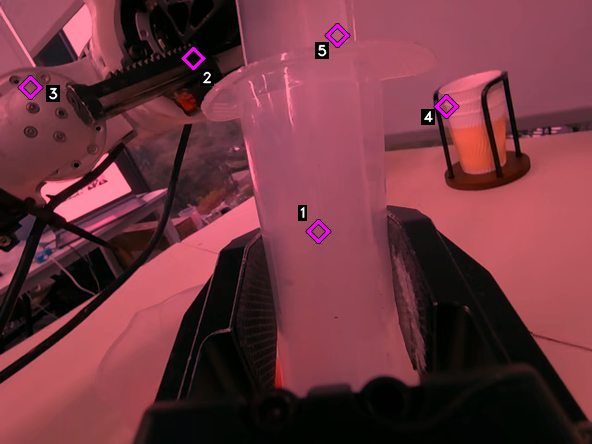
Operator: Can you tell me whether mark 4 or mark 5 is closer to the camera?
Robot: mark 5
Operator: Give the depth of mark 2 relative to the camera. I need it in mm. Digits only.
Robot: 124
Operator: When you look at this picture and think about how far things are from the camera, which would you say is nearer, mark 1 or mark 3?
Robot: mark 1
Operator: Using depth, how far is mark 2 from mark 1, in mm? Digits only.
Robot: 80
